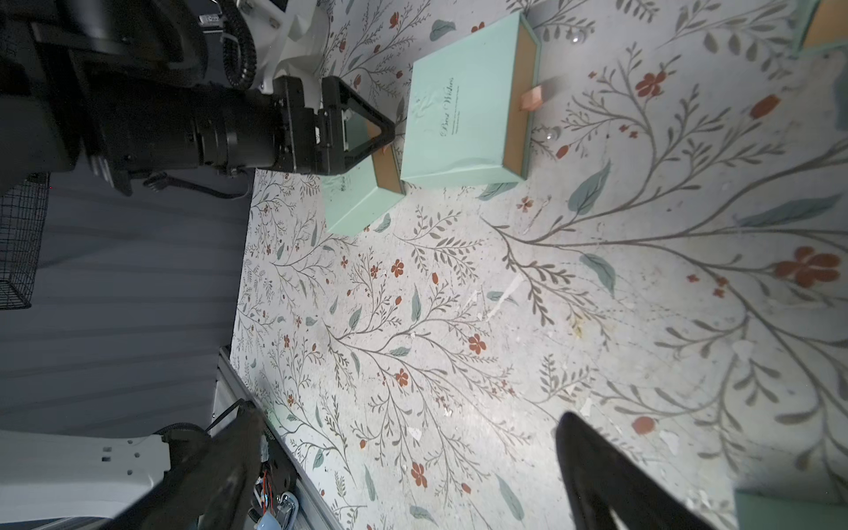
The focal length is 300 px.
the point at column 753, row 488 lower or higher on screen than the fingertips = lower
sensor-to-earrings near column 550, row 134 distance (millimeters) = 194
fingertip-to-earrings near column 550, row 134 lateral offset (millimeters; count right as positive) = 89
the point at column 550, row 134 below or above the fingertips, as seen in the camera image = above
